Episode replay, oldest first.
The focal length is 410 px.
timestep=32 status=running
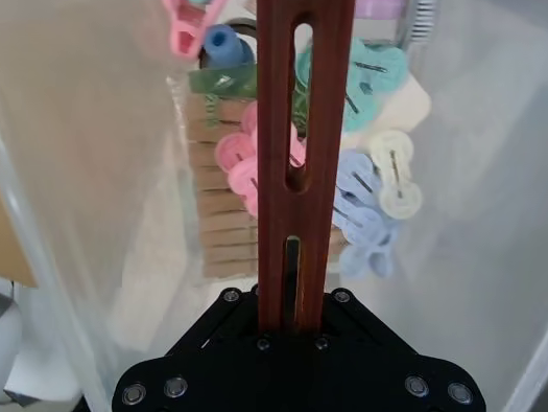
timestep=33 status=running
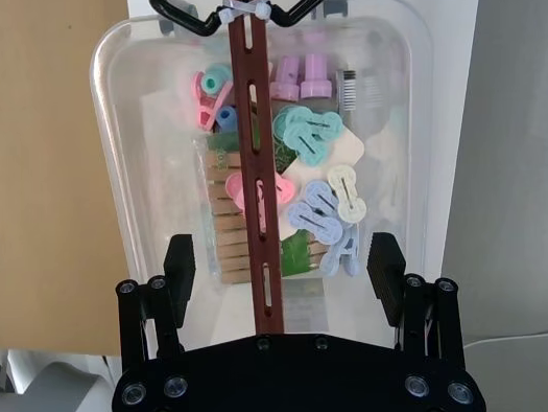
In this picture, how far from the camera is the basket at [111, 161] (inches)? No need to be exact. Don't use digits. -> ten inches
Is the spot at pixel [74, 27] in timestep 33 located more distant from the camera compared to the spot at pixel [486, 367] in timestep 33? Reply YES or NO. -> NO
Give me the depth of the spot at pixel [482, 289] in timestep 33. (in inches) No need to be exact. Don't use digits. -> forty-two inches
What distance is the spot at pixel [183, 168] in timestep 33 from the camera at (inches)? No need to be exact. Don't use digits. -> sixteen inches
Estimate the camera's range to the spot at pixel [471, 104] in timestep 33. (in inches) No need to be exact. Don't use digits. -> thirty-six inches
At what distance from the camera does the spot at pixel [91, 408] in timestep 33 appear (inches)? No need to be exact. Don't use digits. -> twenty-two inches
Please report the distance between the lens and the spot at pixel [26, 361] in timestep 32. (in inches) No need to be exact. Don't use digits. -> thirty-one inches
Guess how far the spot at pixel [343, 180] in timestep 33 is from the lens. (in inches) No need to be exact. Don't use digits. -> fifteen inches
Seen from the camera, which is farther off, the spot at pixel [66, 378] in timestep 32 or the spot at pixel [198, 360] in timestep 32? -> the spot at pixel [66, 378] in timestep 32
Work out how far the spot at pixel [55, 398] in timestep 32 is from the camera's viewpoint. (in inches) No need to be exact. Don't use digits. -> thirty-six inches
